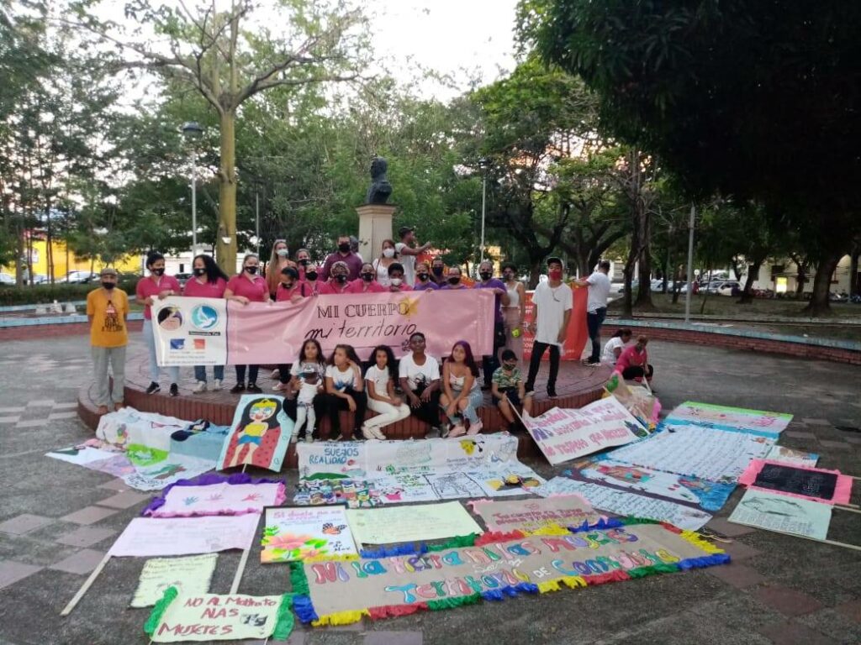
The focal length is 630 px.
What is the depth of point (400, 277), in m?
7.47
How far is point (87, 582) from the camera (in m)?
3.60
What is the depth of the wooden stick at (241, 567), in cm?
378.3
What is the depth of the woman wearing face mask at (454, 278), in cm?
735.9
